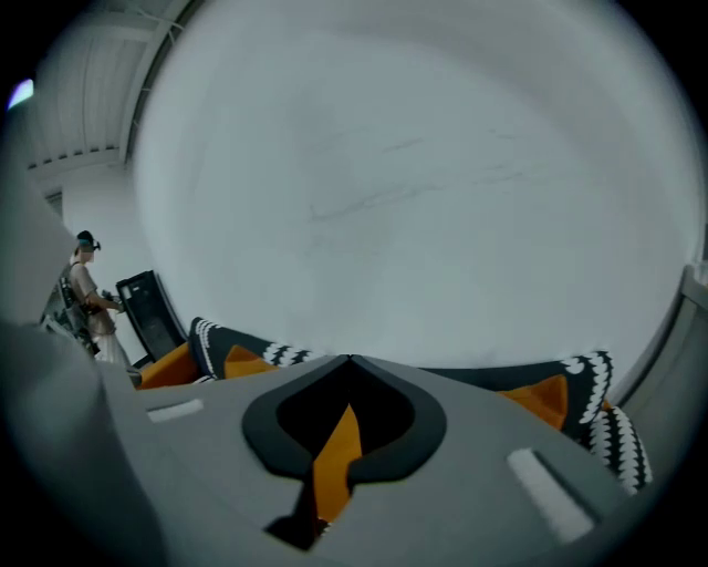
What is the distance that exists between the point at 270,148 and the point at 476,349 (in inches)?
19.11

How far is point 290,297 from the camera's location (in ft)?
1.113

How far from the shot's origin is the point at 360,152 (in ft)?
0.627

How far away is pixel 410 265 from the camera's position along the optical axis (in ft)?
0.729

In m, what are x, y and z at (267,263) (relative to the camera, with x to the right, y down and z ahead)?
(-0.184, -0.035, 0.331)

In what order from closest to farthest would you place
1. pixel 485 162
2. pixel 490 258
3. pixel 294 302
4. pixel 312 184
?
1. pixel 485 162
2. pixel 490 258
3. pixel 312 184
4. pixel 294 302

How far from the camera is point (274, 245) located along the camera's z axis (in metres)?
0.305

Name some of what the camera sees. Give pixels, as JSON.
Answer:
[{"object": "standing person", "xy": [89, 291]}]

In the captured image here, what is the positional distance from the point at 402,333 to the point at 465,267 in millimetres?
144

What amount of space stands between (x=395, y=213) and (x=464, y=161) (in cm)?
10.7

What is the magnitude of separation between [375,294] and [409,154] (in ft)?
0.653

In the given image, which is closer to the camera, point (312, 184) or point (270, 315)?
point (312, 184)

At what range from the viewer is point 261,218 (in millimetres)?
295

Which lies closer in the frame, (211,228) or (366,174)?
(366,174)

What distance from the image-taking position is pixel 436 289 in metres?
0.220

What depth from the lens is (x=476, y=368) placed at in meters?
0.233

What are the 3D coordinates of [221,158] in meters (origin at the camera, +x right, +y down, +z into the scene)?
(-0.312, -0.285, 0.282)

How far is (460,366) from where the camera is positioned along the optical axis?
0.244 metres
